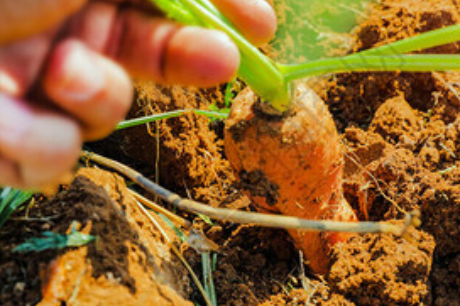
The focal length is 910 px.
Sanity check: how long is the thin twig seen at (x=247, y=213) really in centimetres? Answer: 11.3cm
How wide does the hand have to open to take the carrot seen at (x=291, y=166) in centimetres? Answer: 4.0cm
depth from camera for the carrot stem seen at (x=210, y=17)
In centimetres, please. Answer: 30.8cm
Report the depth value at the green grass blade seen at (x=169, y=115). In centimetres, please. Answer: 35.2cm
